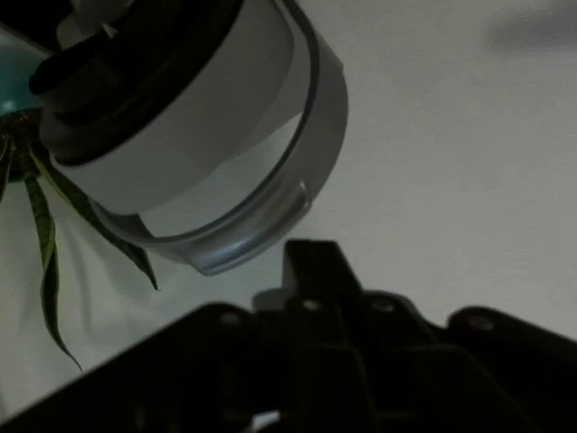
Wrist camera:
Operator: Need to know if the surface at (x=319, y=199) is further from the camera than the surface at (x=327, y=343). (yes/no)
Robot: yes
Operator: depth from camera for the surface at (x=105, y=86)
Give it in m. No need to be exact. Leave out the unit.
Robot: 0.21
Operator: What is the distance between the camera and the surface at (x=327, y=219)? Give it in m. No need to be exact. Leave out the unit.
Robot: 0.79
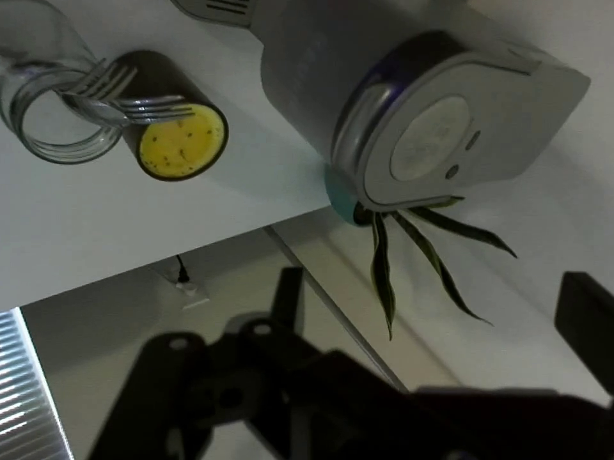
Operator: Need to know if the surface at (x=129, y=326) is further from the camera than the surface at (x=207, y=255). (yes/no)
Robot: no
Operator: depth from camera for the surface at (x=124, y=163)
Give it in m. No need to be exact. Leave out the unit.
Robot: 0.58
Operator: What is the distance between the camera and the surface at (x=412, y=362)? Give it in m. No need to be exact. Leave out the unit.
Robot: 1.22
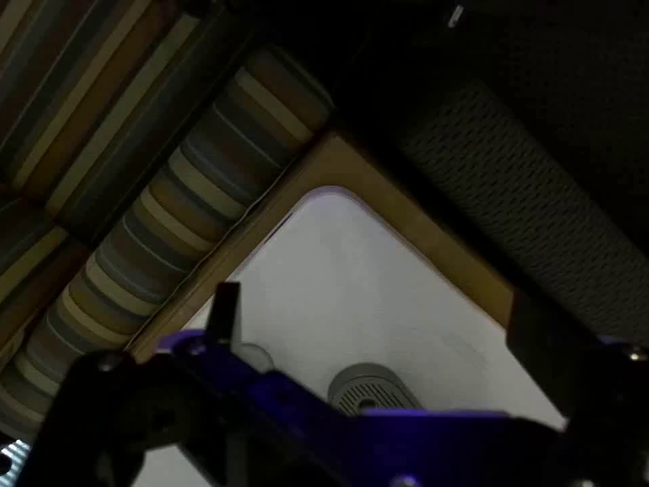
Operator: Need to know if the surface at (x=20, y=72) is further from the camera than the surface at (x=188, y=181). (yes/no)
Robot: yes
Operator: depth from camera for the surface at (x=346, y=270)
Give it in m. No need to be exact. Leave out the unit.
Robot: 0.63
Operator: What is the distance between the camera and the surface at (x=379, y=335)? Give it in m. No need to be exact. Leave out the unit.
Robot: 0.67
